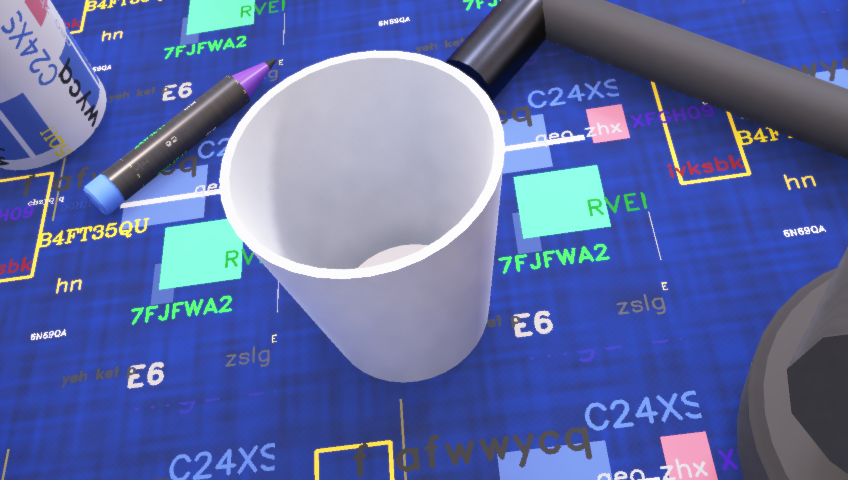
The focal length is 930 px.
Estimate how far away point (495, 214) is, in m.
0.285
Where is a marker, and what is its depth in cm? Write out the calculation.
Location: (174, 138)
Endpoints: (94, 202), (274, 58)
Span in pixels = sqrt((274 - 94)^2 + (202 - 58)^2) = 231 px
Actual span: about 10.6 cm
Depth = focal length * actual span / span in pixels = 930 * 10.6 / 231 = 42.7 cm
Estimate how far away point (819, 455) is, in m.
0.271
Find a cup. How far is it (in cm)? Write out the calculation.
Location: (375, 200)
Endpoints: (286, 79), (488, 307)
Span in pixels = sqrt((488 - 286)^2 + (307 - 79)^2) = 305 px
Actual span: about 10.5 cm
Depth = focal length * actual span / span in pixels = 930 * 10.5 / 305 = 32.0 cm
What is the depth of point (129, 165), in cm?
40.3
